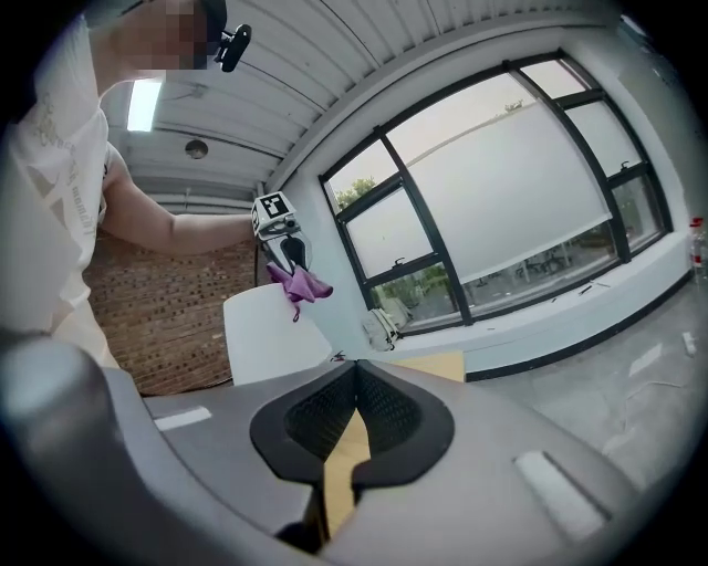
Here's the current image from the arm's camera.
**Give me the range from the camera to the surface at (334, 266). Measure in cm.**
The surface at (334, 266) sits about 168.8 centimetres away.

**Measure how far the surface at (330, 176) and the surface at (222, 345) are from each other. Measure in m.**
approx 2.374 metres

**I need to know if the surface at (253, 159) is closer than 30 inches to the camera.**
no

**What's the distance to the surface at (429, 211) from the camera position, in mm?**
Roughly 1333 millimetres.

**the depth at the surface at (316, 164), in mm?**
I'd say 1747 millimetres.

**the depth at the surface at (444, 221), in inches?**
Estimated at 53.0 inches.

